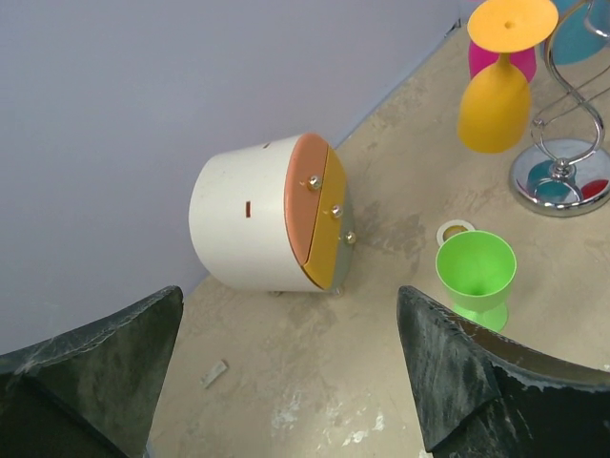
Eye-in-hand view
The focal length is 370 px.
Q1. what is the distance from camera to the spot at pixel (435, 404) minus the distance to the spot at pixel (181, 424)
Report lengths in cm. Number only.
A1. -53.5

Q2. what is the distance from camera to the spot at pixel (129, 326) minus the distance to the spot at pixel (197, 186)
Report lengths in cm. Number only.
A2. -45.2

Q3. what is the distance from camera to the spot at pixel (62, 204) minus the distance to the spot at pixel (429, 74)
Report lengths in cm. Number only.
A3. -28.5

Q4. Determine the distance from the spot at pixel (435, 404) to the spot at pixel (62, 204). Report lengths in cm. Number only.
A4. 62.8

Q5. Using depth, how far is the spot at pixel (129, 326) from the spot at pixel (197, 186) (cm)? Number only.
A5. 47.6

